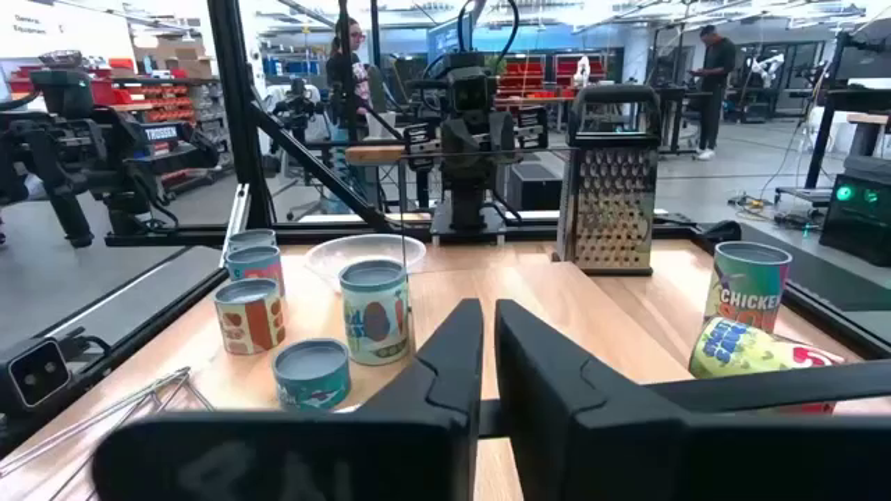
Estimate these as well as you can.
So is the can near x=753, y=263 left of the fingers, or right of them? Answer in a sentence.
Answer:
I'd say right.
Along the tool's pointing axis, how far past the tip is the can near x=753, y=263? Tell me briefly.
Answer:
Something like 29.4 cm.
